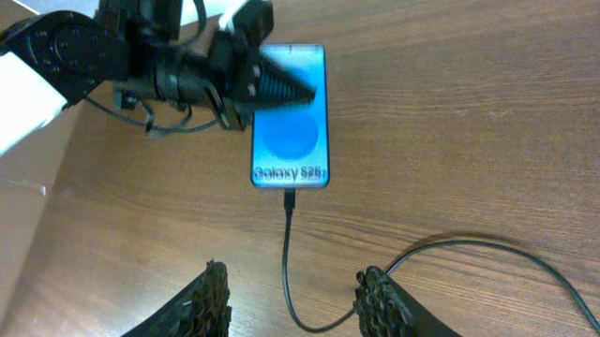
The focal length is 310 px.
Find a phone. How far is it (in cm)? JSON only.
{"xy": [291, 127], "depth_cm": 31.2}
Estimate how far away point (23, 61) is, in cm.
21.1
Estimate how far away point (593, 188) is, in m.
0.269
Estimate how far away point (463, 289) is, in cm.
29.3
